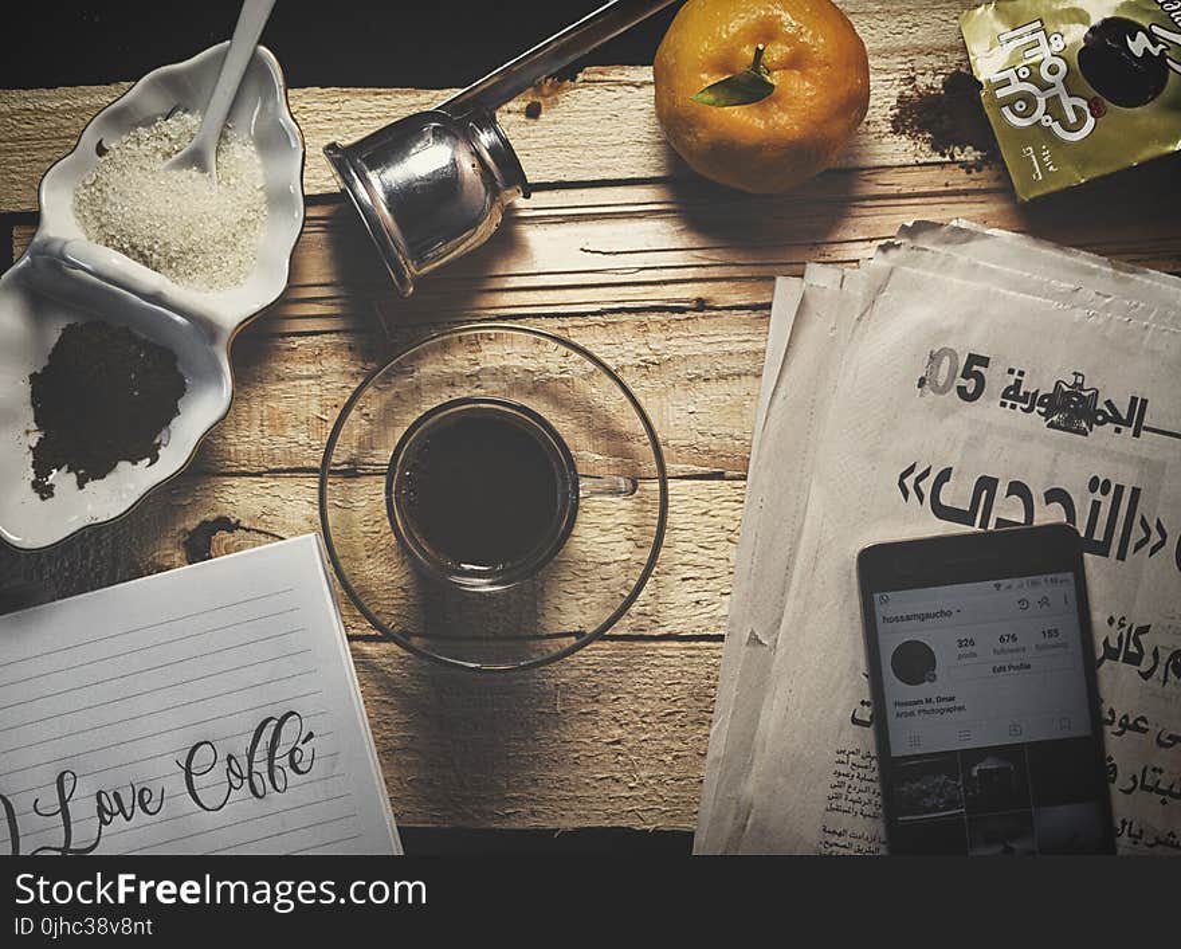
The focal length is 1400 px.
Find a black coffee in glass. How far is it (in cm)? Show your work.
Position in the image: (482, 491)
Edges: (400, 440), (562, 542)
Span in pixels = √((562 - 400)² + (542 - 440)²) = 191 px
Physical span ≈ 6.2 cm
Depth = focal length × physical span / span in pixels = 1400 × 6.2 / 191 = 45.4 cm
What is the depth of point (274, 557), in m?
0.464
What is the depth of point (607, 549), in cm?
46.0
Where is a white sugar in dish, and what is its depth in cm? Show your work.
Position in the image: (177, 206)
Edges: (89, 175), (261, 235)
Span in pixels = √((261 - 89)² + (235 - 175)²) = 182 px
Physical span ≈ 5.9 cm
Depth = focal length × physical span / span in pixels = 1400 × 5.9 / 182 = 45.4 cm
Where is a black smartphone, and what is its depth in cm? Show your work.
Position in the image: (987, 694)
Edges: (960, 536), (1011, 853)
Span in pixels = √((1011 - 960)² + (853 - 536)²) = 321 px
Physical span ≈ 10.6 cm
Depth = focal length × physical span / span in pixels = 1400 × 10.6 / 321 = 46.2 cm
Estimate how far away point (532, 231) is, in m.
0.474
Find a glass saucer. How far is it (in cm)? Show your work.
Position in the image: (585, 549)
Edges: (330, 557), (658, 442)
Span in pixels = √((658 - 330)² + (557 - 442)²) = 348 px
Physical span ≈ 11.3 cm
Depth = focal length × physical span / span in pixels = 1400 × 11.3 / 348 = 45.5 cm
